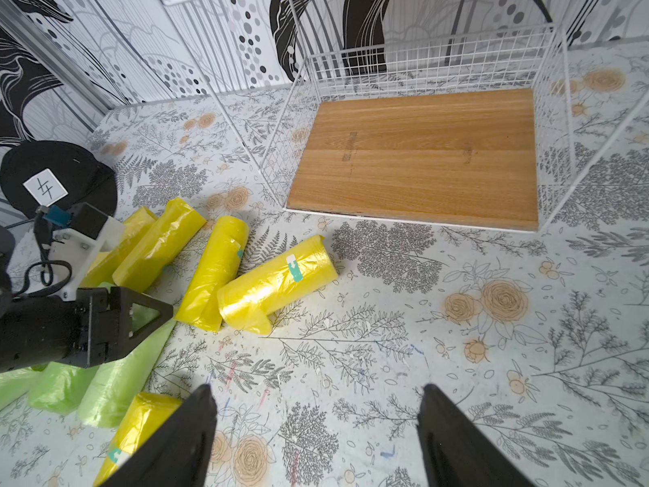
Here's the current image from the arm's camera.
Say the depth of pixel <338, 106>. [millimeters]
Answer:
434mm
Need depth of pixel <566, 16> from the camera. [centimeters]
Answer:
37.9cm
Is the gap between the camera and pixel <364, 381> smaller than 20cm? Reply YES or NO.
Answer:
NO
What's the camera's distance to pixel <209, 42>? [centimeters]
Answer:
51.6cm
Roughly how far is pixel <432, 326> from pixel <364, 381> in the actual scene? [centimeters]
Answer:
8.6cm
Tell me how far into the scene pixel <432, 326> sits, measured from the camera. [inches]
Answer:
10.9in
